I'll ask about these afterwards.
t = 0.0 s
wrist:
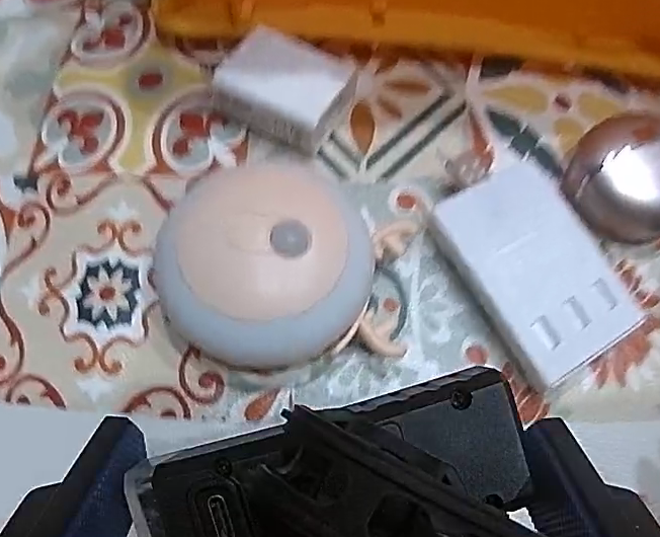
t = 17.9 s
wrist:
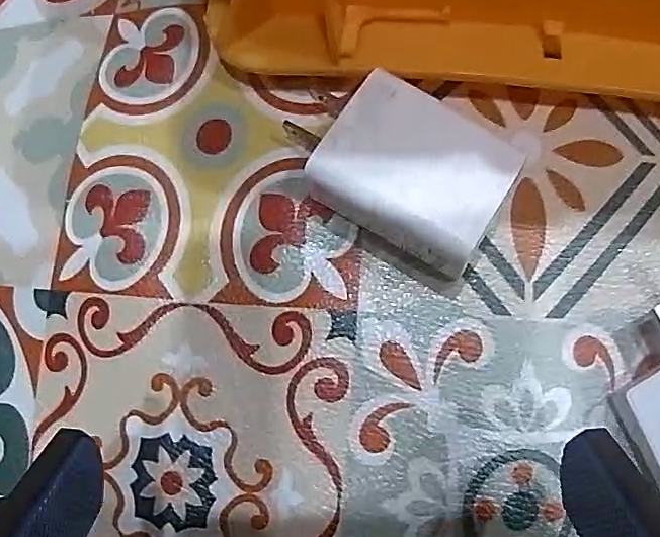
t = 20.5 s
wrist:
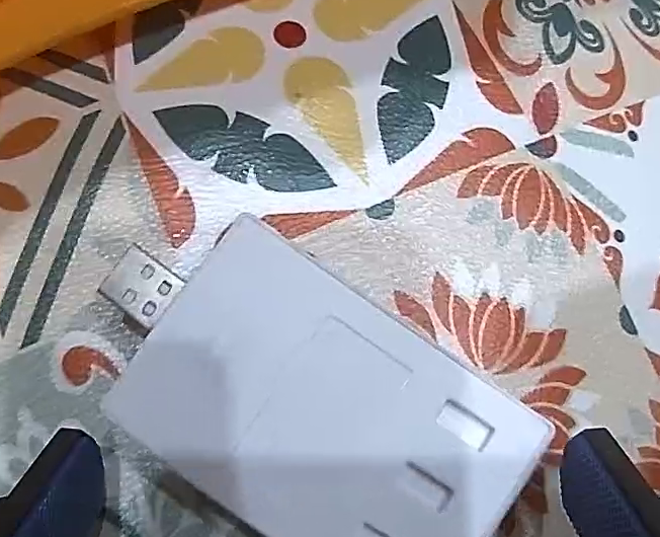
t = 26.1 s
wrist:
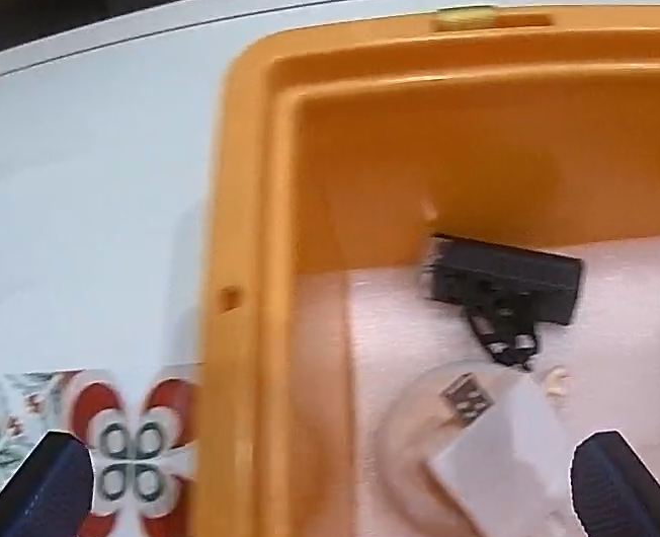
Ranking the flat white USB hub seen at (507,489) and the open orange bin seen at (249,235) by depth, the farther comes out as the flat white USB hub.
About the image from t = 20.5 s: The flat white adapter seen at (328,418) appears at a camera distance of eleven centimetres.
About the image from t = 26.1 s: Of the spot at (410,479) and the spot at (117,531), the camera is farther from the spot at (117,531).
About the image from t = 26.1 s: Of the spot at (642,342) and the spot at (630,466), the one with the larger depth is the spot at (642,342).
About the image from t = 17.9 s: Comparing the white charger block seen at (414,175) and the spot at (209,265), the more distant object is the spot at (209,265).
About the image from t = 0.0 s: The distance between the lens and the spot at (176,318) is nineteen centimetres.
